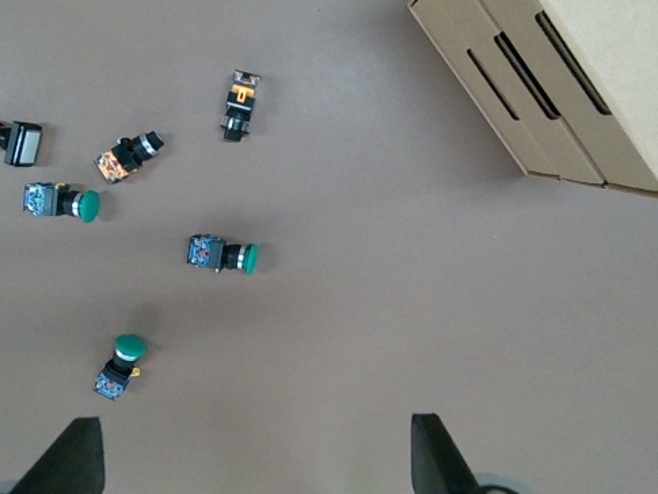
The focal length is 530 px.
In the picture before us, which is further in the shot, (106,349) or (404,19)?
(106,349)

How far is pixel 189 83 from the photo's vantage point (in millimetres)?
593

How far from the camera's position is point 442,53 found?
0.598 m

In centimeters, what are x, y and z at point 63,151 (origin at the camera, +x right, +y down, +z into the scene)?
(-31.7, -11.4, 59.9)

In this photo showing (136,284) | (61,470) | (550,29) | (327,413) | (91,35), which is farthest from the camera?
(327,413)

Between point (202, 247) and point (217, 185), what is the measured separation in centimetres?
7.7

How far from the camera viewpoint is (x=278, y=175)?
24.45 inches

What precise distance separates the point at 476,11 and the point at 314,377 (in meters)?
0.457

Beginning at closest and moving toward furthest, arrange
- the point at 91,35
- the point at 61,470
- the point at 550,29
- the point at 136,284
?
1. the point at 61,470
2. the point at 550,29
3. the point at 91,35
4. the point at 136,284

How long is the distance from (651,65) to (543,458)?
537mm

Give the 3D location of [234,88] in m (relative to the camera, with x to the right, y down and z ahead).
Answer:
(-0.105, -0.174, 0.566)

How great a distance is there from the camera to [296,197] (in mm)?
628

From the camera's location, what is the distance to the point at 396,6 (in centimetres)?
58.9

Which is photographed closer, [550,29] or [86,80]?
[550,29]

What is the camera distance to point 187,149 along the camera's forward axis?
60.8cm

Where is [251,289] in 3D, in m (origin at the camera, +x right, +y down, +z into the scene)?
(-0.096, 0.053, 0.648)

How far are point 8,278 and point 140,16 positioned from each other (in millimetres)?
358

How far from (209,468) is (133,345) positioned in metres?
0.203

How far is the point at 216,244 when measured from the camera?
0.608m

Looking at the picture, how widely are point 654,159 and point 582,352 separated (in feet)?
1.229

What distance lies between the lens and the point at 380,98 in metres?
0.610

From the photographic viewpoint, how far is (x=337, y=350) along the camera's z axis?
0.671 metres

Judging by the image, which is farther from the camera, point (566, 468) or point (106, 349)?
point (566, 468)
